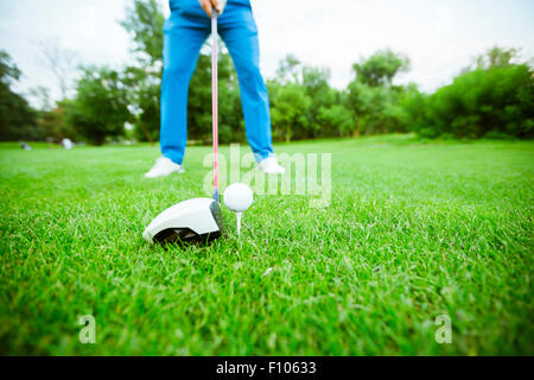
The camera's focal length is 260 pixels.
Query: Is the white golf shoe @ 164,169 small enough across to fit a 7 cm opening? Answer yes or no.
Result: no
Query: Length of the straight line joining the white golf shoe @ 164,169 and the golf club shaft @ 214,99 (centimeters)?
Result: approximately 69 cm
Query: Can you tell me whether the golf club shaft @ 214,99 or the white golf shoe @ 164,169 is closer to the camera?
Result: the golf club shaft
